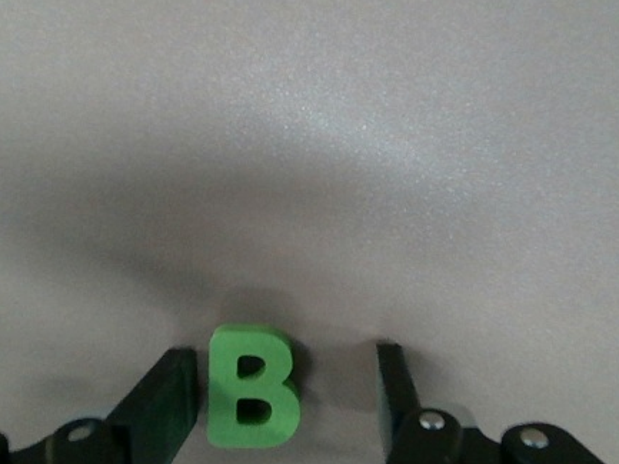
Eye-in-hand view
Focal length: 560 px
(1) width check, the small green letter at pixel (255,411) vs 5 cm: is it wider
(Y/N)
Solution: N
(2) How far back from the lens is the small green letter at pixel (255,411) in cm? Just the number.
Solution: 14.8
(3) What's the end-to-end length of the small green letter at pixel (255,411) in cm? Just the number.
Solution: 3.2
